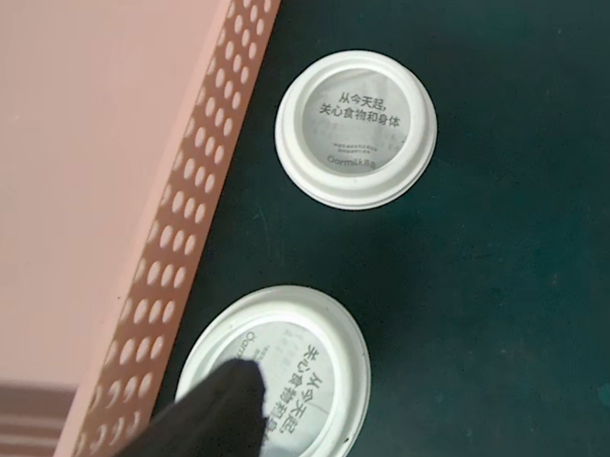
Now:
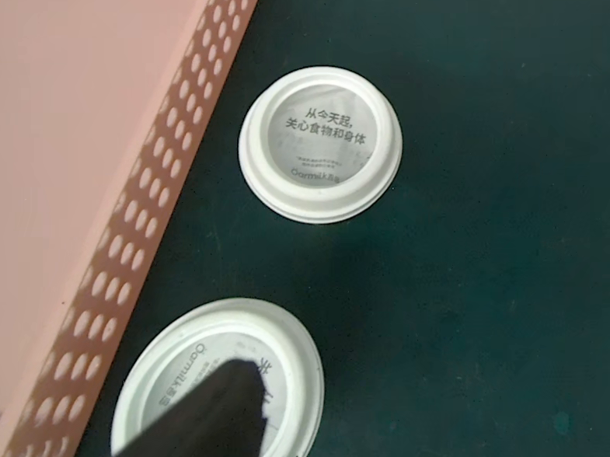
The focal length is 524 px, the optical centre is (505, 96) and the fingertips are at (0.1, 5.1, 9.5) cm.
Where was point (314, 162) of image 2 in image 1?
[349, 148]
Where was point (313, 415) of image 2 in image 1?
[361, 398]
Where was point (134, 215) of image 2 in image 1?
[182, 205]
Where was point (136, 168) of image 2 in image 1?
[179, 160]
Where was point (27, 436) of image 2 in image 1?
[99, 417]
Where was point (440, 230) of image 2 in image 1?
[480, 206]
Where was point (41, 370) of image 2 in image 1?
[106, 358]
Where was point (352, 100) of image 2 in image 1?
[384, 83]
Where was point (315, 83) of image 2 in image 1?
[347, 68]
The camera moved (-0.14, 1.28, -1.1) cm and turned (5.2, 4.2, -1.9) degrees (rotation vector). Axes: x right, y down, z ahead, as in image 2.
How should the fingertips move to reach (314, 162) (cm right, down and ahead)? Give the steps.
Same point in image 1: (349, 148)
Lens distortion: small
Without the rotation = (349, 148) rotated by (-5.2, -4.2, 1.9) degrees = (301, 192)
Parallax in y = 192 - 162 = 30 px
Pixels from centre = 192 - 96 = 96 px
Depth = (focal length × move down - pixels from centre × move ahead) / parallax = (524 × 1.28 - 96 × (-1.1)) / 30 = (670.72 - (-105.6)) / 30 = 776.32 / 30 = 25.9 cm
Right of the camera ≈ -9.5 cm
Down from the camera ≈ 3.1 cm
Offset = (right, down, depth) - fingertips = (-9.5, 3.1, 25.9) - (0.1, 5.1, 9.5) = (-9.6, -2.0, 16.4) cm
Would closing now pinch that exact spot? no
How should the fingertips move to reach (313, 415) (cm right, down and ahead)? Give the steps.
Same point in image 1: (361, 398)
Lens distortion: small
Without the rotation = (361, 398) rotated by (-5.2, -4.2, 1.9) degrees = (297, 468)
Parallax in y = 468 - 415 = 53 px
Pixels from centre = 468 - 96 = 372 px
Depth = (focal length × move down - pixels from centre × move ahead) / parallax = (524 × 1.28 - 372 × (-1.1)) / 53 = (670.72 - (-409.2)) / 53 = 1079.92 / 53 = 20.4 cm
Right of the camera ≈ -7.5 cm
Down from the camera ≈ 11.6 cm
Offset = (right, down, depth) - fingertips = (-7.5, 11.6, 20.4) - (0.1, 5.1, 9.5) = (-7.6, 6.5, 10.9) cm
Would closing now pinch that exact spot? no
